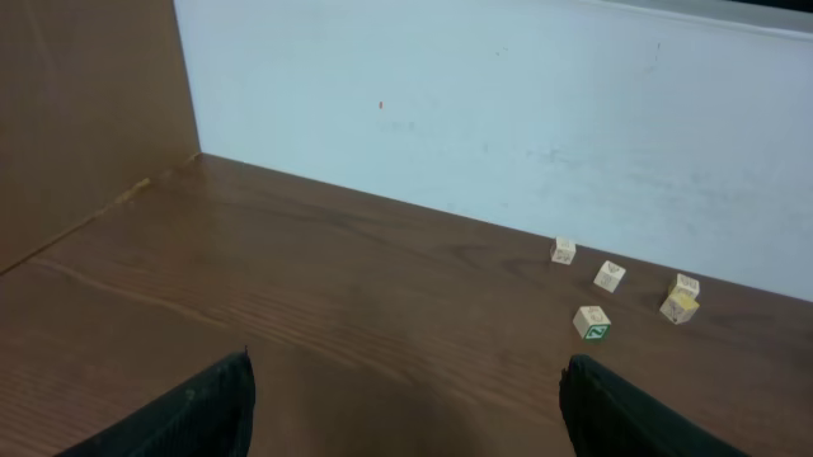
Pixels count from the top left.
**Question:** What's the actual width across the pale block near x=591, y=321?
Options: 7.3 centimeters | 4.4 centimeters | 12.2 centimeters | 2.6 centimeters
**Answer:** 4.4 centimeters

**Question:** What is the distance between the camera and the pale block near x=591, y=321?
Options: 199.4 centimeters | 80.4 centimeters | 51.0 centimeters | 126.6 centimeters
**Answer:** 51.0 centimeters

